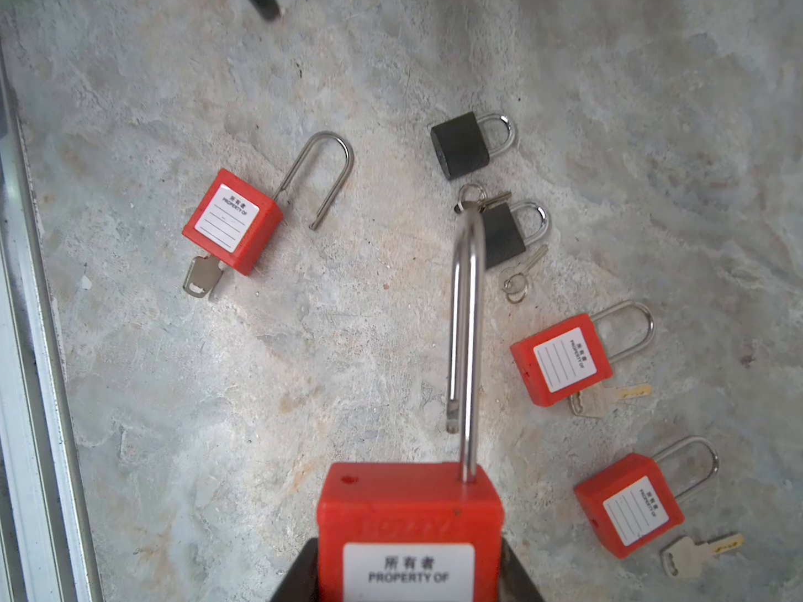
Which way must the red padlock at x=627, y=498 move to reach the black padlock at x=457, y=137, left or right? -> left
Would the black padlock at x=457, y=137 be too wide to fit between fingers spread 2 cm apart? -> yes
Quick one: in the image, is the red padlock at x=627, y=498 down or up from the black padlock at x=457, y=137? -> down
How do I get the black padlock at x=457, y=137 to the location of the key at x=686, y=554? Answer in camera directions: left/right, up/down, forward/back. Answer in centimetres. -> right: 14.6 cm, down: 24.5 cm, forward: 0.2 cm
